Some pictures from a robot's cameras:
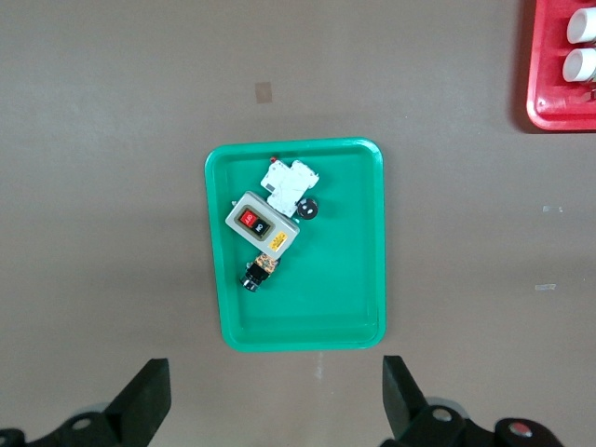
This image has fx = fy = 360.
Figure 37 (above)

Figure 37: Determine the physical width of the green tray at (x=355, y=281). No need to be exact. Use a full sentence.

For the green tray at (x=355, y=281), the width is 265 mm.

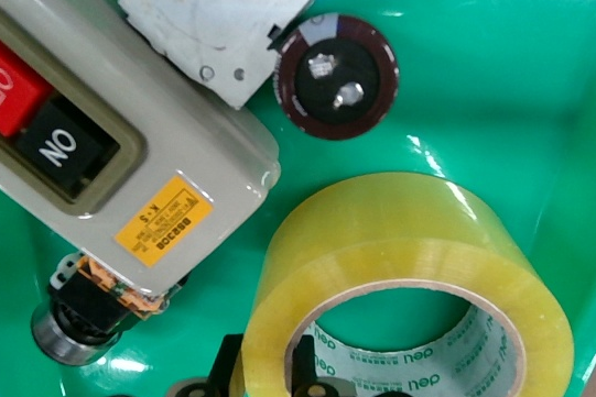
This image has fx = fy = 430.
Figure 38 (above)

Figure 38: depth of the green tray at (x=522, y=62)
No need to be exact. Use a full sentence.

The distance from the camera to the green tray at (x=522, y=62) is 142 mm.

